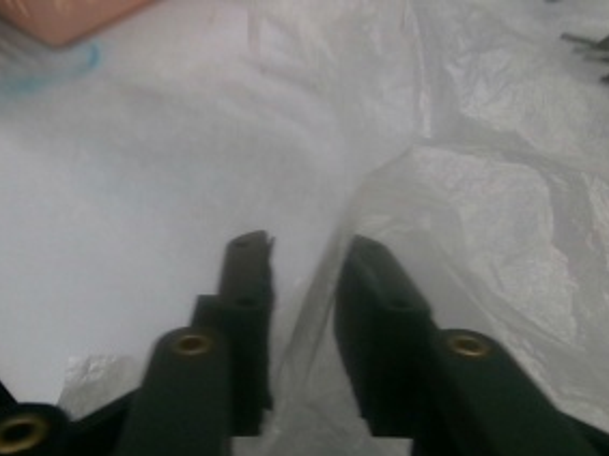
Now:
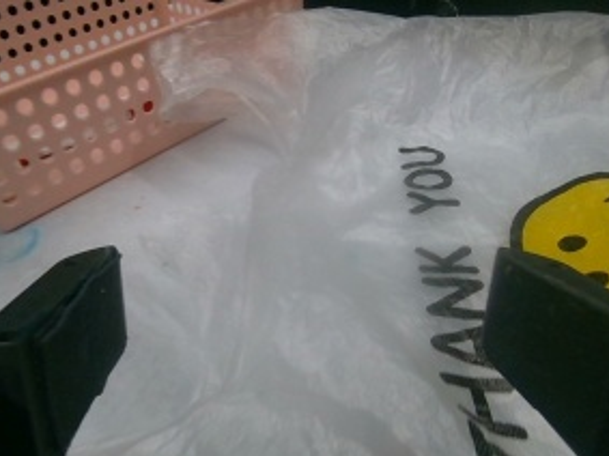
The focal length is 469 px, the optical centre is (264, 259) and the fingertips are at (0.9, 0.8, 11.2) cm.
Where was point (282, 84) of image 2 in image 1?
out of view
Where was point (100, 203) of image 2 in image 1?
[164, 15]
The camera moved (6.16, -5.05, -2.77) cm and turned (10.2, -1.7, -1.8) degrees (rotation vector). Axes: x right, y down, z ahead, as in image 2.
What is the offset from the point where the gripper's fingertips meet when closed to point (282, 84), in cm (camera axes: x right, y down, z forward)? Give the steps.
In image 1: out of view, so can't triangulate
Depth: about 33.6 cm
Right of the camera = (x - centre x) * depth / focal length = (282 - 264) * 33.6 / 469 = 1.3 cm
Down from the camera = (y - centre y) * depth / focal length = (84 - 259) * 33.6 / 469 = -12.5 cm
From the fingertips = (right, down, depth) - fingertips = (1.3, -12.5, 33.6) - (0.9, 0.8, 11.2) = (0.4, -13.3, 22.4) cm
Between the fingers? no
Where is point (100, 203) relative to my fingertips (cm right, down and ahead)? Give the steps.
In image 1: (164, 15)
Lens distortion: small
With the camera's turn undone = (164, 15) rotated by (-10.2, 1.7, 1.8) degrees = (191, 112)
Disparity in x = 191 - 100 = 91 px
Pixels from centre = 191 - 264 = -73 px
Depth = (focal length * move right - pixels from centre * move ahead) / disparity = (469 * 6.16 - (-73) * (-2.77)) / 91 = (2889.04 - 202.21) / 91 = 2686.83 / 91 = 29.5 cm
Right of the camera: about -10.5 cm
Down from the camera: about -3.6 cm
From the fingertips = (right, down, depth) - fingertips = (-10.5, -3.6, 29.5) - (0.9, 0.8, 11.2) = (-11.4, -4.4, 18.3) cm
Between the fingers? no
